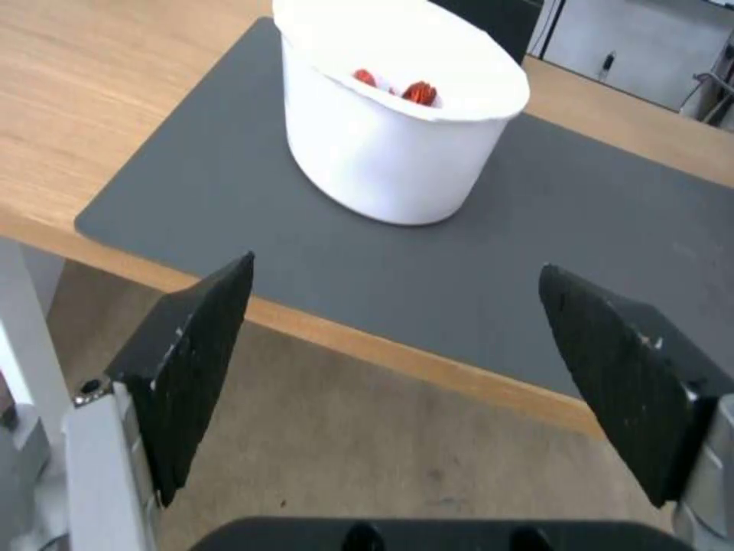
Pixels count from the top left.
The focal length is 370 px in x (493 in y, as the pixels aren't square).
the spot at pixel column 560, row 481 depth estimate ... 107.2 cm
distance camera to the spot at pixel column 385, row 29 ... 41.0 cm
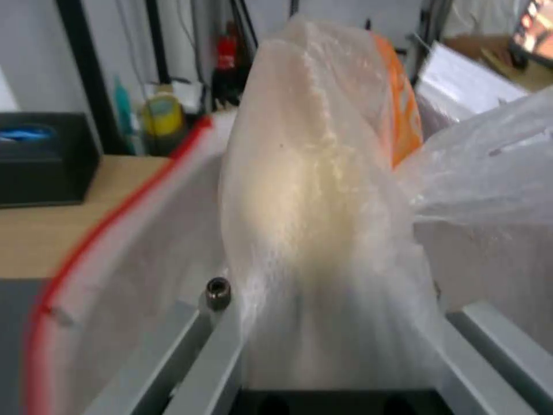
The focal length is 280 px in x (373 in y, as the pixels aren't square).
the spot at pixel column 106, row 179 depth estimate ... 63.5 cm
distance camera to the spot at pixel column 66, row 77 ... 69.9 cm
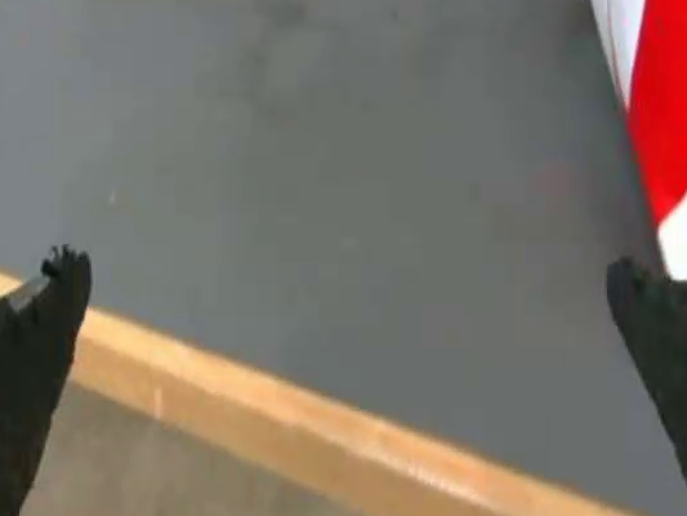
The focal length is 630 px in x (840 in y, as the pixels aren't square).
the spot at pixel column 596, row 218 depth estimate ... 25.3 cm
distance camera to the spot at pixel column 397, row 268 ... 23.2 cm
